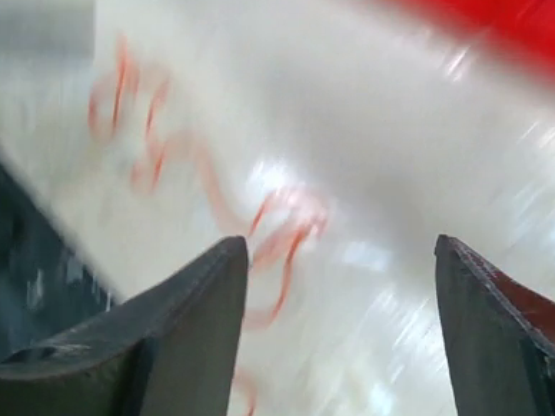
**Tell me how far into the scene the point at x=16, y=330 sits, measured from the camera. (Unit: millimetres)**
352 millimetres, roughly.

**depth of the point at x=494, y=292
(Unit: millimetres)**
It's about 98 millimetres away.

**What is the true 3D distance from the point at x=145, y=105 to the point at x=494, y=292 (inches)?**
That's roughly 10.5 inches.

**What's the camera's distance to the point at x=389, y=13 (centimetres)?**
That's 27.5 centimetres.

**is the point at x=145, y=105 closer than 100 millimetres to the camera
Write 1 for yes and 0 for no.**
0

